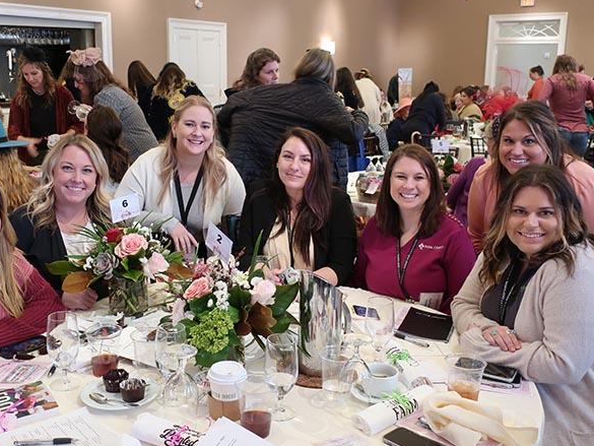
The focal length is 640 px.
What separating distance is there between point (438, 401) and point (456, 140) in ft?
20.6

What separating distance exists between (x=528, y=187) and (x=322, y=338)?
2.74 feet

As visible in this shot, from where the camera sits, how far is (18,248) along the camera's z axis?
251 centimetres

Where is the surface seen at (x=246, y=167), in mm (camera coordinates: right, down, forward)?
(-312, -342, 3917)

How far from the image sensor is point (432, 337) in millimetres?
2085

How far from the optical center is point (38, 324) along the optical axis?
6.82 feet

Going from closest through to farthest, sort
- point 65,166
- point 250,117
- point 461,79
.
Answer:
point 65,166 < point 250,117 < point 461,79

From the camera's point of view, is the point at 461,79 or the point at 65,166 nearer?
the point at 65,166

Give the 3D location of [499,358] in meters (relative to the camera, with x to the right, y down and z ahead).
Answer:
(0.58, 0.39, 1.88)

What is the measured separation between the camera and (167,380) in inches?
64.5

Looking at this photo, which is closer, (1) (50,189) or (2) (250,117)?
(1) (50,189)

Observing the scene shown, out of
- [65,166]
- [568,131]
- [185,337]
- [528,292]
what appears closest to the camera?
[185,337]

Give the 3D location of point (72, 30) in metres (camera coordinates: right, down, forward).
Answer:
(-3.12, -2.67, 8.78)

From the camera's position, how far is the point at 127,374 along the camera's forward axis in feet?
5.55

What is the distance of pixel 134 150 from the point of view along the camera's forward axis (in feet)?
14.4

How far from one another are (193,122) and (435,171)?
114 centimetres

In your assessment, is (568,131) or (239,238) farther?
(568,131)

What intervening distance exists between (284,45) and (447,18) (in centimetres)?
448

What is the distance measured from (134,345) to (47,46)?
834 cm

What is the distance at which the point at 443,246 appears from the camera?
2594mm

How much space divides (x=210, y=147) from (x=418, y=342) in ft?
5.14

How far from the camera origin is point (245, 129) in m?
3.88

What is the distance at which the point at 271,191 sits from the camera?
2.91 meters
